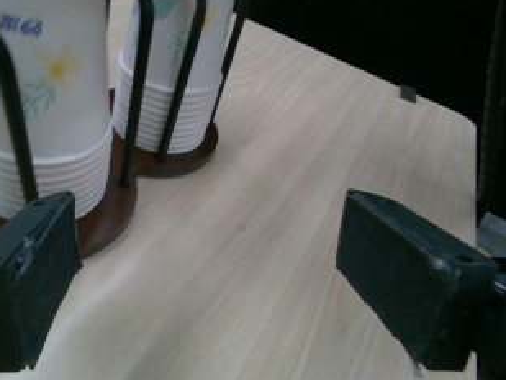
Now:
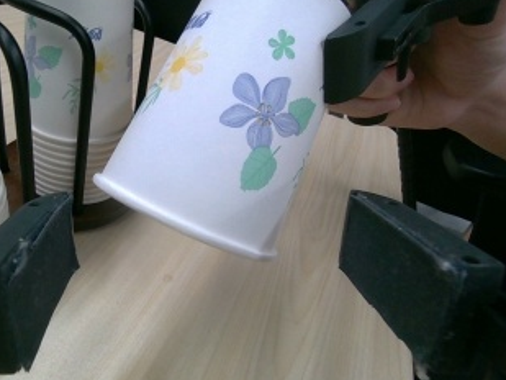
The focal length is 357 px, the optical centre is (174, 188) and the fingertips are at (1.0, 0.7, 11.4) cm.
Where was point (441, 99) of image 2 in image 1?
out of view
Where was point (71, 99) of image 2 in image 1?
[174, 49]
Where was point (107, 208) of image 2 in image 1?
[192, 158]
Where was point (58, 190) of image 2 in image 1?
[147, 138]
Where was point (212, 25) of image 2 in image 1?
out of view
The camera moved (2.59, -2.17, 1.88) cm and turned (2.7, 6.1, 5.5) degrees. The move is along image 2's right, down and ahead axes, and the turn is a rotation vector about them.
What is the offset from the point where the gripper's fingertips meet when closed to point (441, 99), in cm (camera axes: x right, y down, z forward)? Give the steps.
In image 1: out of view, so can't triangulate
Depth ≈ 21.5 cm
Right of the camera ≈ 16.3 cm
Down from the camera ≈ -5.5 cm
Offset = (right, down, depth) - fingertips = (16.3, -5.5, 21.5) - (1.0, 0.7, 11.4) = (15.3, -6.2, 10.1) cm
Between the fingers? no
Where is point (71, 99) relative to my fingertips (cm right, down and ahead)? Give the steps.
In image 1: (174, 49)
Lens distortion: small
With the camera's turn undone = (174, 49) rotated by (-2.7, -6.1, -5.5) degrees = (124, 70)
Parallax in x = 124 - 71 = 53 px
Pixels from centre = 124 - 174 = -50 px
Depth = (focal length × move right - pixels from centre × move ahead) / parallax = (357 × 2.59 - (-50) × 1.88) / 53 = (924.63 - (-94)) / 53 = 1018.63 / 53 = 19.2 cm
Right of the camera = (x - centre x) × depth / focal length = (71 - 174) × 19.2 / 357 = -5.5 cm
Down from the camera = (y - centre y) × depth / focal length = (99 - 188) × 19.2 / 357 = -4.8 cm
Offset = (right, down, depth) - fingertips = (-5.5, -4.8, 19.2) - (1.0, 0.7, 11.4) = (-6.5, -5.5, 7.8) cm
Between the fingers? no
